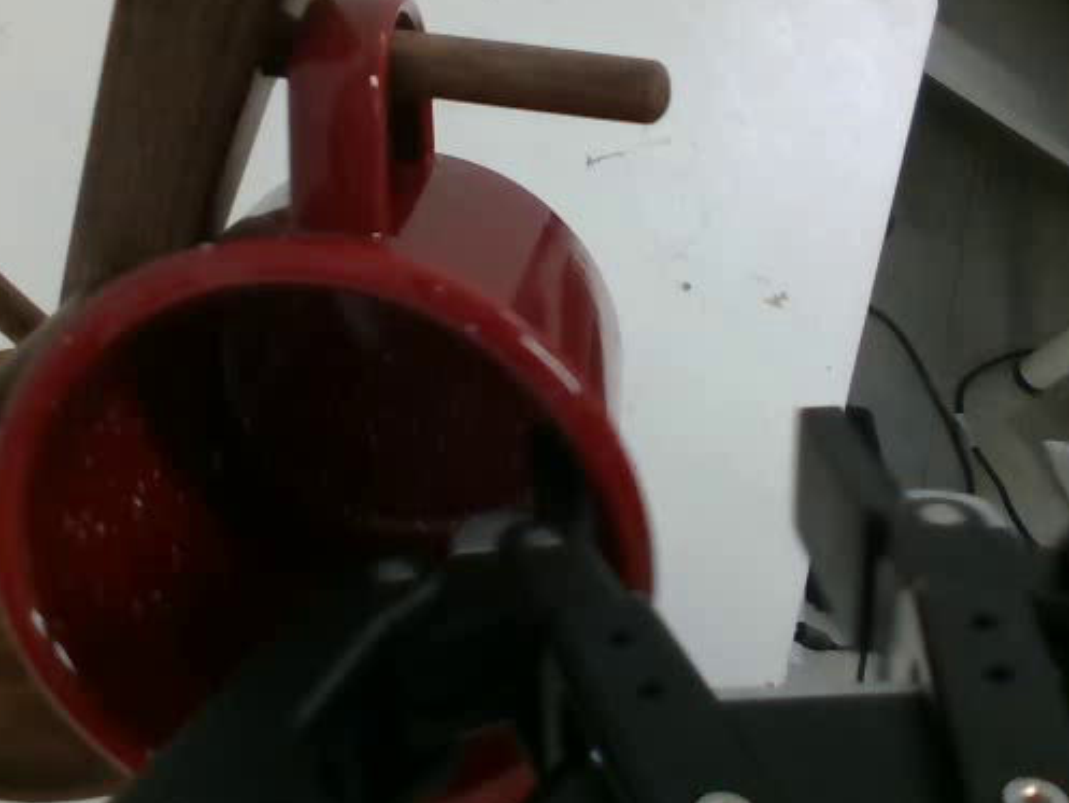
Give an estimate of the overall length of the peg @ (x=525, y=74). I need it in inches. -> approximately 1.6 inches
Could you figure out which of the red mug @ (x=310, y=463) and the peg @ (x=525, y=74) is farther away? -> the red mug
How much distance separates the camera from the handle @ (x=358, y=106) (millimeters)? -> approximately 183 millimeters
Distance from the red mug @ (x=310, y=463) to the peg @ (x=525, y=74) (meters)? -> approximately 0.097 meters
